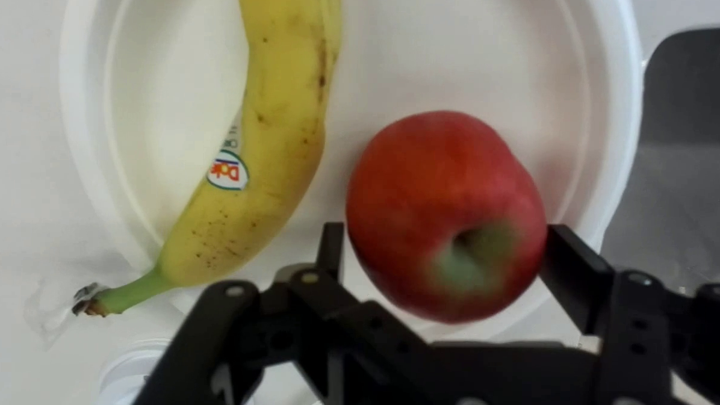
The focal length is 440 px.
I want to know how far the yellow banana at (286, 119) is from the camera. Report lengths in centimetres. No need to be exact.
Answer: 16 cm
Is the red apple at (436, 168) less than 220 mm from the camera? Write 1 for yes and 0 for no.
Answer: 1
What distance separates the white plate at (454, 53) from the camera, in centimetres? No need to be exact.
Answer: 17 cm
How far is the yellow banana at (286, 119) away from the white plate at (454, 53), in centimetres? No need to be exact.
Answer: 7 cm
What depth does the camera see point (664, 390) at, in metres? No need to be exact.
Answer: 0.07 m
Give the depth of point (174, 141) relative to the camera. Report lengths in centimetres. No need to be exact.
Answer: 19 cm
